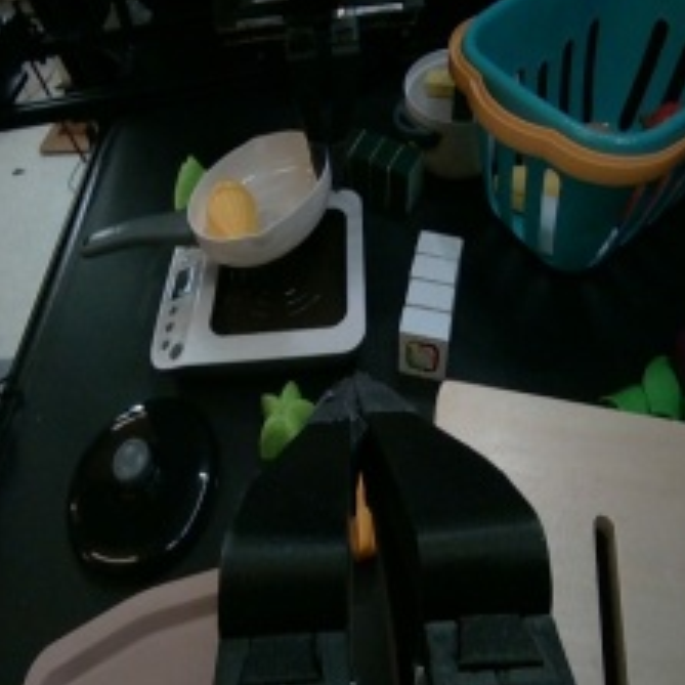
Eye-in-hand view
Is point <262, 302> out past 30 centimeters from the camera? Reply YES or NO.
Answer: YES
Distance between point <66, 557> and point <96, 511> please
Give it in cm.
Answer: roughly 3.2 centimeters
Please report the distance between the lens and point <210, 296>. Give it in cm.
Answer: roughly 39.6 centimeters
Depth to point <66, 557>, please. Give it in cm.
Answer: roughly 32.8 centimeters
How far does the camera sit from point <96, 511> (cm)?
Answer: roughly 32.9 centimeters
